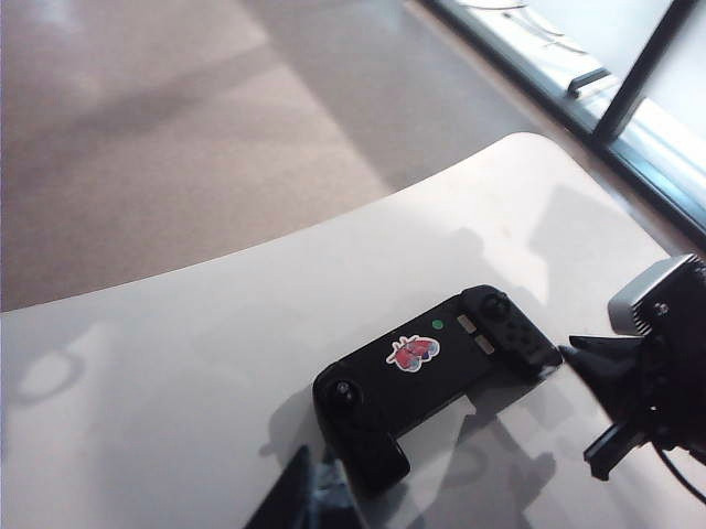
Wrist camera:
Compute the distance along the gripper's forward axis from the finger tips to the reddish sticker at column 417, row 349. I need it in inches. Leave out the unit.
11.7
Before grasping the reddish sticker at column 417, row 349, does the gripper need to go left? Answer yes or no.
No.
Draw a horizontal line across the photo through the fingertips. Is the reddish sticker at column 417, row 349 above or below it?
Above.
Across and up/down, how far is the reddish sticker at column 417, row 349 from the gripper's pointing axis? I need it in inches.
2.2 to the right, then 8.2 down
